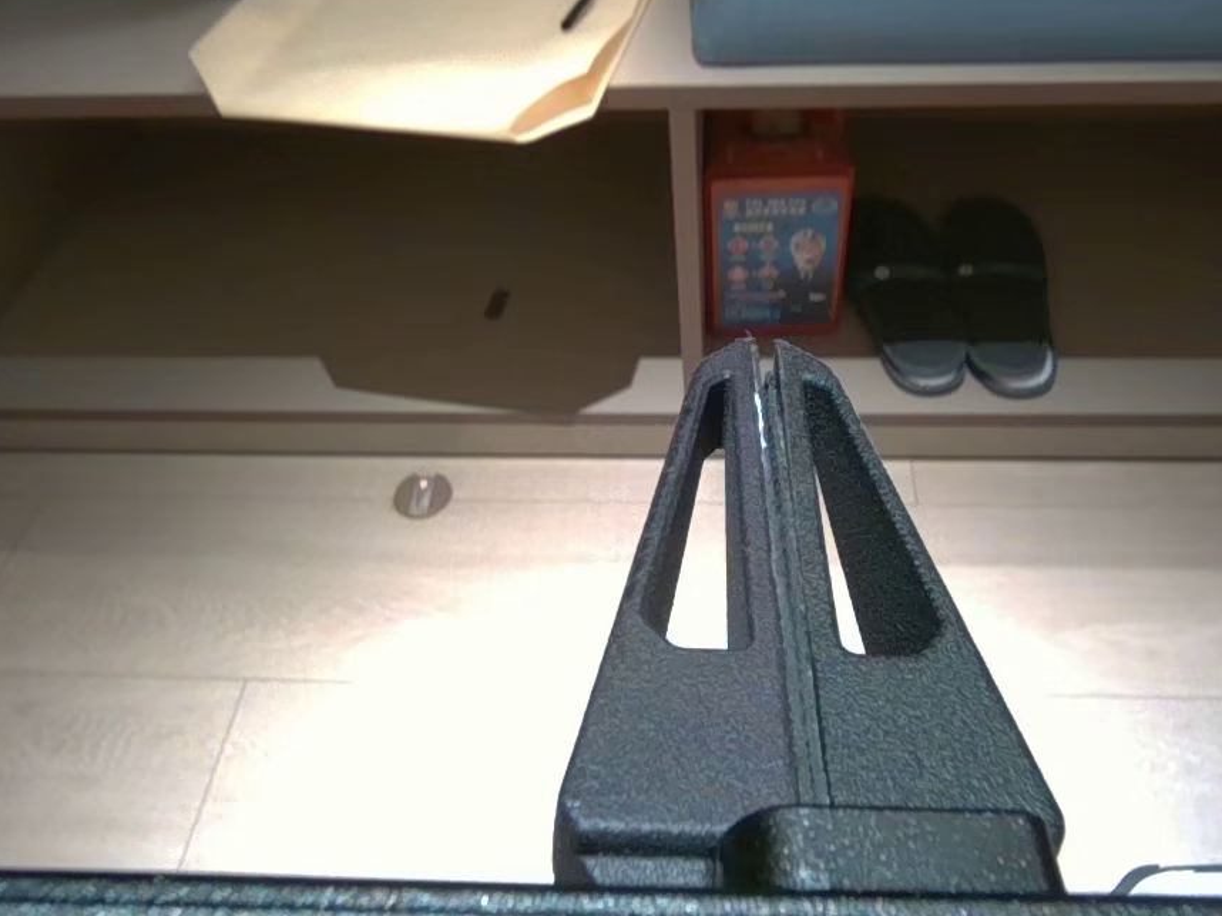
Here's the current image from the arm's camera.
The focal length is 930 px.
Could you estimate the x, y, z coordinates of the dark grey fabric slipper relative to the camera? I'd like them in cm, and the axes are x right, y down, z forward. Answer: (22.7, -16.2, 99.0)
